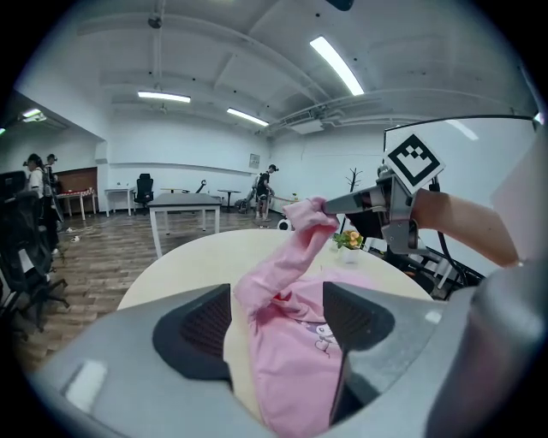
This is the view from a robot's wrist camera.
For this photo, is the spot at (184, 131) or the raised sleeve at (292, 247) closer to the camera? raised sleeve at (292, 247)
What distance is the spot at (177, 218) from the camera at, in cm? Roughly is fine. 285
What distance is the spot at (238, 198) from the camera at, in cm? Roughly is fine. 488
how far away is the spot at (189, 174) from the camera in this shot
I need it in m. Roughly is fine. 3.58
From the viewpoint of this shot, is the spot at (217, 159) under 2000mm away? No
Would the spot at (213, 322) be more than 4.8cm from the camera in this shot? Yes
